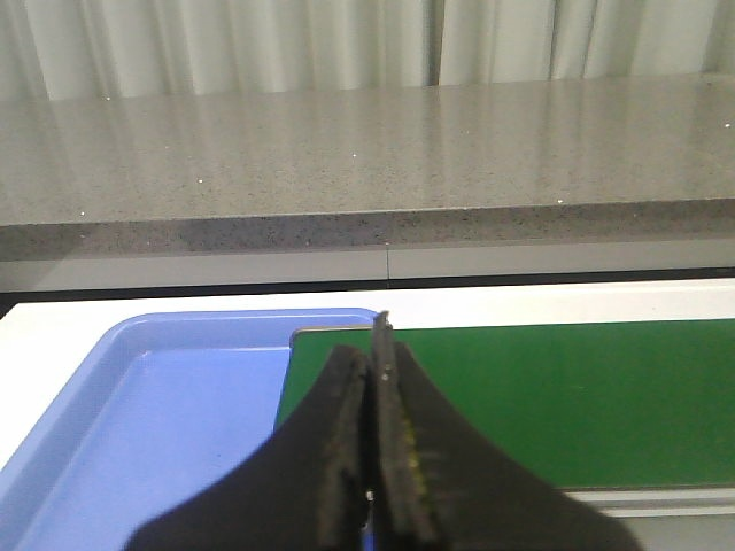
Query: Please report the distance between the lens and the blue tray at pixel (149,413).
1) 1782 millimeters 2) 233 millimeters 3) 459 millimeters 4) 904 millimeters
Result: 3
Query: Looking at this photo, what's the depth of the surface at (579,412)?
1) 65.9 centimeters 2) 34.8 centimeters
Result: 2
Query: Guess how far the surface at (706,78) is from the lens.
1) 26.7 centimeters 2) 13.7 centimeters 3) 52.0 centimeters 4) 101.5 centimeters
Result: 4
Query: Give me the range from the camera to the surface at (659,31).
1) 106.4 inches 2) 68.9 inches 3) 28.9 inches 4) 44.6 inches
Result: 4
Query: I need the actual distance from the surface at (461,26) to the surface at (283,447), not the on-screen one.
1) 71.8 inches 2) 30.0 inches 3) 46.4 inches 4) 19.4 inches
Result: 3
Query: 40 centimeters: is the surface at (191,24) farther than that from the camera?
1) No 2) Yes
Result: 2
